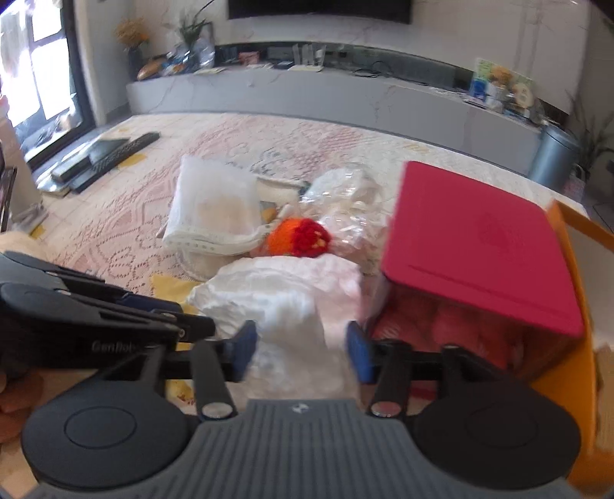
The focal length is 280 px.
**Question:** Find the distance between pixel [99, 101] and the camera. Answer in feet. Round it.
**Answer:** about 6 feet

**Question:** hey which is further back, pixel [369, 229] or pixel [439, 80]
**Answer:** pixel [439, 80]

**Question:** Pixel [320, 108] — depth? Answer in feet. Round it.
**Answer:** about 5 feet

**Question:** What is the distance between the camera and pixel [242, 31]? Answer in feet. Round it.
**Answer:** about 5 feet

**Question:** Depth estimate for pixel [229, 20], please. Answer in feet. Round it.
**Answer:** about 5 feet

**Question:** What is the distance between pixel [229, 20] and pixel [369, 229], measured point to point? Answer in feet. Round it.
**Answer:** about 7 feet

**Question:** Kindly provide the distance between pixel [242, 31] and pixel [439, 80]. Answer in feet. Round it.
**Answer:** about 4 feet

